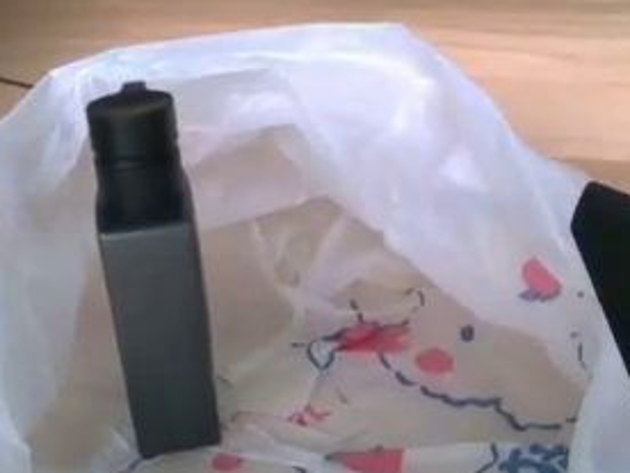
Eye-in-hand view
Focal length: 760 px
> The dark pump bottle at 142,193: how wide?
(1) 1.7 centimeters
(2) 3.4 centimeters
(2) 3.4 centimeters
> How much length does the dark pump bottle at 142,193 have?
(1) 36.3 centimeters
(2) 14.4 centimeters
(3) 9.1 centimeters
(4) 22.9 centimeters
(2) 14.4 centimeters
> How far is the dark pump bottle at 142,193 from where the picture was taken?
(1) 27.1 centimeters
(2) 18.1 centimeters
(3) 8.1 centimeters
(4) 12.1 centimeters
(1) 27.1 centimeters
